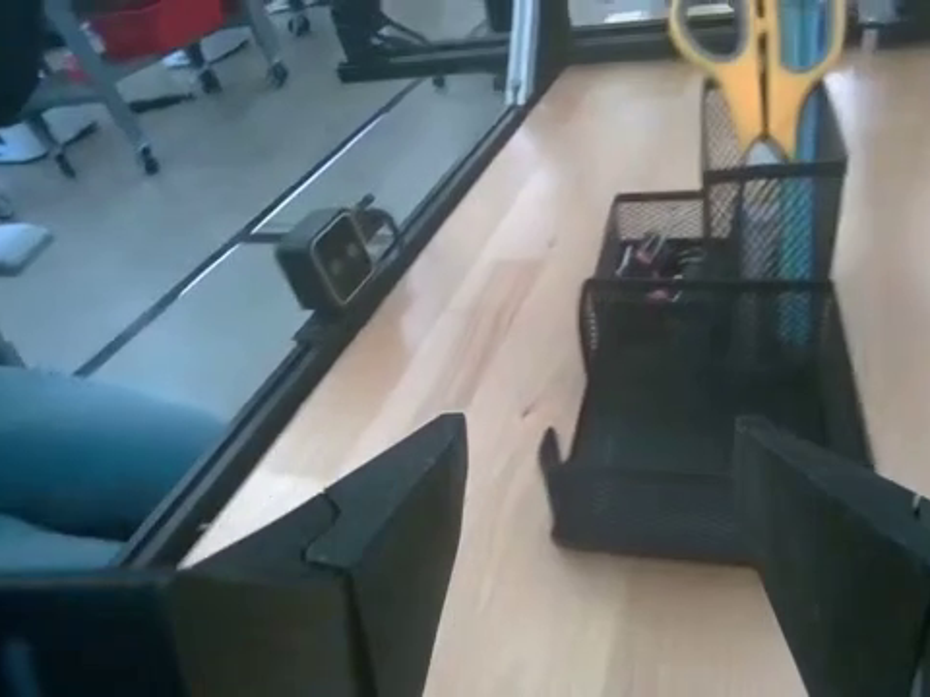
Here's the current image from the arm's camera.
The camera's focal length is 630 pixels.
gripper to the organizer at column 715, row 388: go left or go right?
right
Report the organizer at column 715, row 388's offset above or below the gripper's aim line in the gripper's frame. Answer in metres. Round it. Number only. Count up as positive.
-0.06
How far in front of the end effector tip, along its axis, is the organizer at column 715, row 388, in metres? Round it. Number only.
0.16
